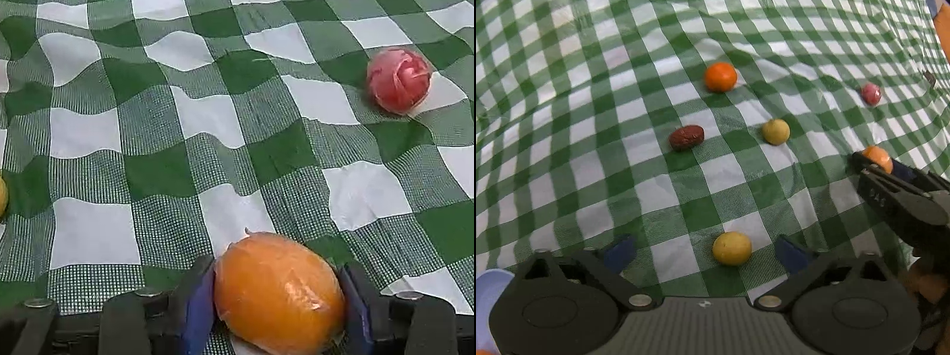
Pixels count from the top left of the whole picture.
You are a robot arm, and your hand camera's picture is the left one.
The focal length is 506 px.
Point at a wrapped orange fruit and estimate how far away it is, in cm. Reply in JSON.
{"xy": [280, 297], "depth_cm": 11.7}
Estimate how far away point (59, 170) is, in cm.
18.4
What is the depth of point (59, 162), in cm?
18.8
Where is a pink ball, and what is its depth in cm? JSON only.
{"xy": [399, 79], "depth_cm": 22.3}
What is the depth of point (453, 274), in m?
0.161
